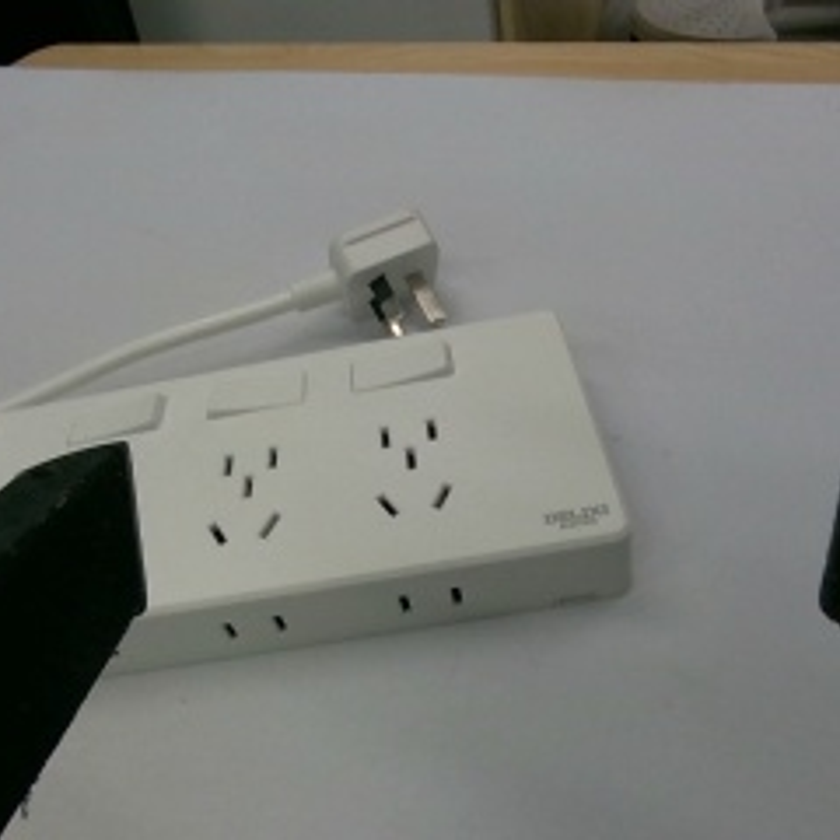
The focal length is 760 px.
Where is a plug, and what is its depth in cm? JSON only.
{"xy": [383, 253], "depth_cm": 25.6}
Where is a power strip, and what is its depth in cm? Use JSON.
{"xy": [379, 491], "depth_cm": 19.3}
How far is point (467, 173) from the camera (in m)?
0.34
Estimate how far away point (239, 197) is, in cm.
36.6
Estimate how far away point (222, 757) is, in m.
0.18
